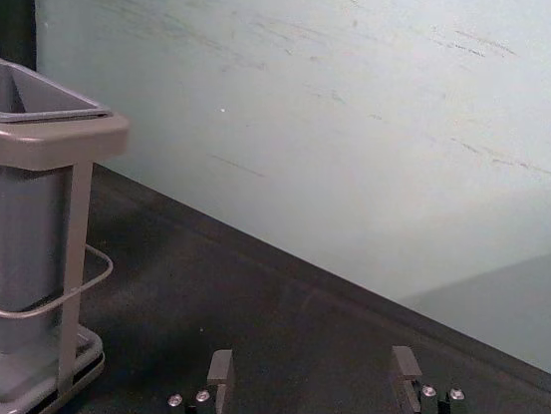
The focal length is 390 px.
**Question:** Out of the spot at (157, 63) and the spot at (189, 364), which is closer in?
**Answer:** It's the spot at (189, 364).

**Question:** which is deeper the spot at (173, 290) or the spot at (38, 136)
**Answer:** That would be the spot at (173, 290).

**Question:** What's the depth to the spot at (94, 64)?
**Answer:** Roughly 78.3 cm.

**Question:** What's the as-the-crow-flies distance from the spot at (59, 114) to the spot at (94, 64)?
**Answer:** Just about 73.2 cm.

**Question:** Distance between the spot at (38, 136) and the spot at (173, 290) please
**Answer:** It's about 21.5 cm.

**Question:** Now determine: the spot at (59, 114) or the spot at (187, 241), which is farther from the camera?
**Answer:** It's the spot at (187, 241).

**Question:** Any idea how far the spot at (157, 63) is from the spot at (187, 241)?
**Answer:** Estimated: 47.6 cm.

